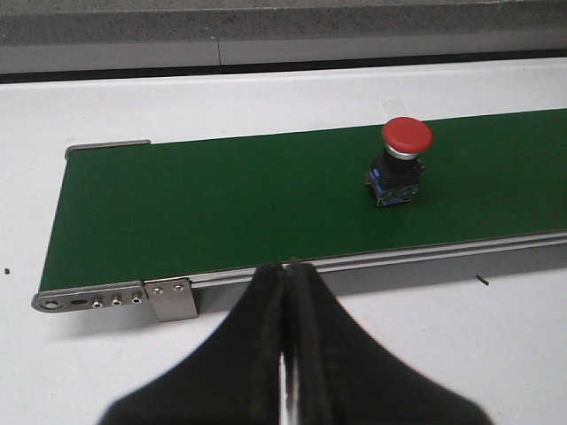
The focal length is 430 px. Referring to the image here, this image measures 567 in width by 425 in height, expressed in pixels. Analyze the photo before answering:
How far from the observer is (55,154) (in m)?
0.498

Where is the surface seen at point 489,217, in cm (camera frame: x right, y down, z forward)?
(17.7, 2.1, 37.6)

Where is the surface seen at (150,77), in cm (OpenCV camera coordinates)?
(-18.3, -15.7, 59.4)

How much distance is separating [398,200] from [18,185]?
1.290 feet

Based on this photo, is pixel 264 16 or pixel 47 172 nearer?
pixel 47 172

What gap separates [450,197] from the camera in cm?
38.9

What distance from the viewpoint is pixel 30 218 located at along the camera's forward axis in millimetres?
442

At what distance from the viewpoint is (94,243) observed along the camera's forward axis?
1.136 feet

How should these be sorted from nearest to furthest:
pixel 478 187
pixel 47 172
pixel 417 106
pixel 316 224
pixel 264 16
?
pixel 316 224 → pixel 478 187 → pixel 47 172 → pixel 264 16 → pixel 417 106

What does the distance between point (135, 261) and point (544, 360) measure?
1.137 feet

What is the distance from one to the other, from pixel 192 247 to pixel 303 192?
0.355ft

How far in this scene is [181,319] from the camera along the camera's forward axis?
38.0 cm

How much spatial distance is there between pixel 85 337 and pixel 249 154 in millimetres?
213

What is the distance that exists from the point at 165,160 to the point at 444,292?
0.943 feet

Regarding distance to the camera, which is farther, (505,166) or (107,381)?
(505,166)

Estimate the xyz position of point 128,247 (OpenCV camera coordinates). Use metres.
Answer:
(-0.124, 0.043, 0.346)

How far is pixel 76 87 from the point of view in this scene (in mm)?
572

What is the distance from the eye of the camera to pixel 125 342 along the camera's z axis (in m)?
0.366

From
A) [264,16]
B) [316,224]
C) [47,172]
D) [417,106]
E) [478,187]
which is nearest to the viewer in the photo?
[316,224]

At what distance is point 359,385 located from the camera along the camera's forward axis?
0.065 metres

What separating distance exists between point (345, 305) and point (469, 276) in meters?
0.125

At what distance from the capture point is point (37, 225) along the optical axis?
0.437 meters

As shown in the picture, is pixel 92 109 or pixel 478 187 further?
pixel 92 109
